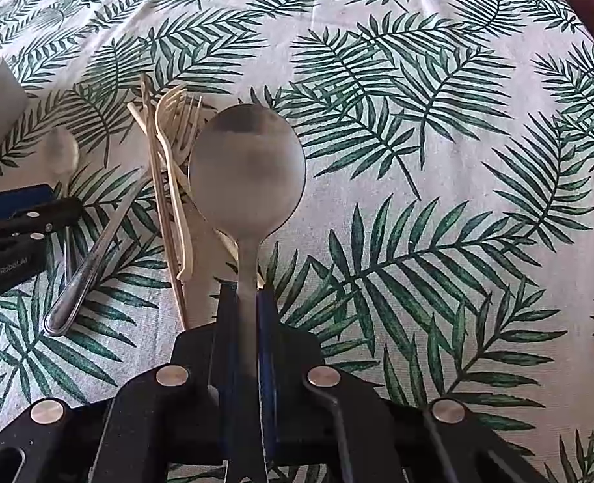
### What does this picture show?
A metal spoon is held between black gripper fingers, with other utensils, including a fork and a smaller spoon, lying on a white cloth printed with green leaves.

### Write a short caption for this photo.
A black gripper holds a metal spoon above a leaf-patterned tablecloth.

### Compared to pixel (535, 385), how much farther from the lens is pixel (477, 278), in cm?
3.0 centimeters

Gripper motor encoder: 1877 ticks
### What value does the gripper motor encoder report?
The gripper motor encoder reports 1877 ticks.

